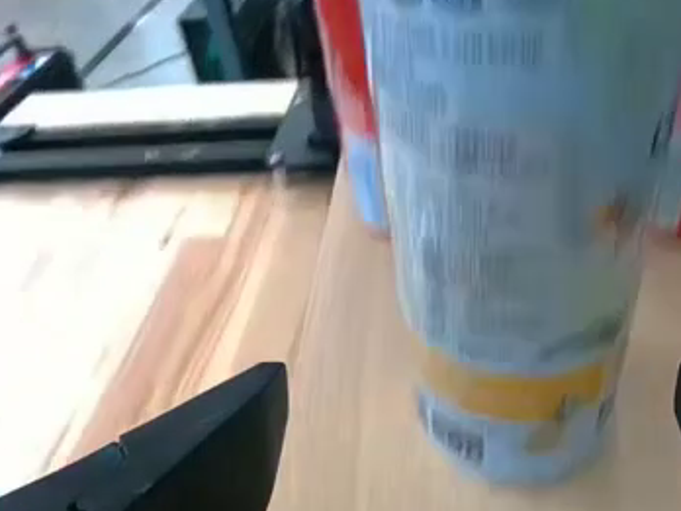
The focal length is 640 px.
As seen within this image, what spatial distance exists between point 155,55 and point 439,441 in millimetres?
3279

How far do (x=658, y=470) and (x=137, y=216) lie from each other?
1.624 feet

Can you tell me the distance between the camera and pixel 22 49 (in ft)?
7.605

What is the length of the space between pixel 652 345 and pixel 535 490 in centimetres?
6.5

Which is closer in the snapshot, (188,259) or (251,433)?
(251,433)

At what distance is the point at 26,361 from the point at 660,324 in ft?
1.340

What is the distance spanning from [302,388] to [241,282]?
28.8cm

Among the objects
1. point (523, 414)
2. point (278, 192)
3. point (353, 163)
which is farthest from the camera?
point (278, 192)

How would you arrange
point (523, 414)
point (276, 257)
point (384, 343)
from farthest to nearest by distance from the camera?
point (276, 257) > point (384, 343) > point (523, 414)

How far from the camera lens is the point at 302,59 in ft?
1.674

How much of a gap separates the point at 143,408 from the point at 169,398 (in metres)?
0.016

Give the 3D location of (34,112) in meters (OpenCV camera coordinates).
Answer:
(-0.325, -0.153, 0.739)

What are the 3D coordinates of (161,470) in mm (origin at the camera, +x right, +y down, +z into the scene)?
(-19, 23, 70)

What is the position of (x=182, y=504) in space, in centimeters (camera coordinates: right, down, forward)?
(-1.7, 2.8, 7.3)

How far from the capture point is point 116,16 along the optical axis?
3.668 metres

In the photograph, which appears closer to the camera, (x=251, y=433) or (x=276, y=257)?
(x=251, y=433)

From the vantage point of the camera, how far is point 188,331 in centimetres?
44.8

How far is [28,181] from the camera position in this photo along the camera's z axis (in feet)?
2.114

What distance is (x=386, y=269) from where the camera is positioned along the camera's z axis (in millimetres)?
237

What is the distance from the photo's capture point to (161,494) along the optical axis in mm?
69

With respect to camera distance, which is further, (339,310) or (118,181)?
(118,181)

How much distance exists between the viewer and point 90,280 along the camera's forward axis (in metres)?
0.512

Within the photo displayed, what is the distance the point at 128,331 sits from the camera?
1.506 ft
